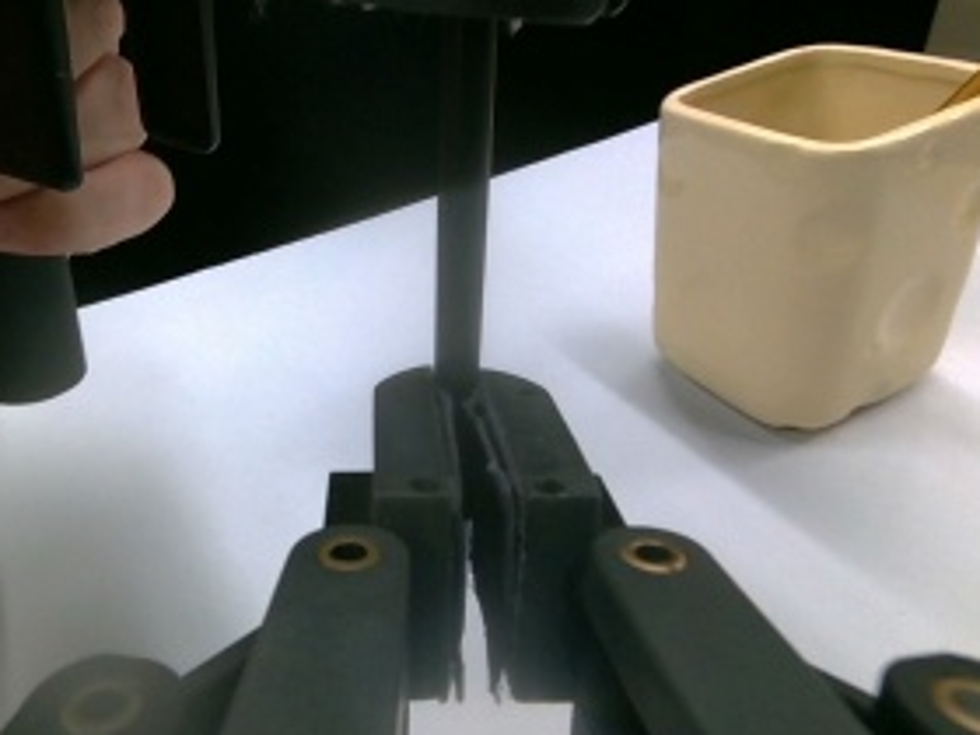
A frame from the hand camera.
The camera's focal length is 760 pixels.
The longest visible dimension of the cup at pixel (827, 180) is 13.7cm.
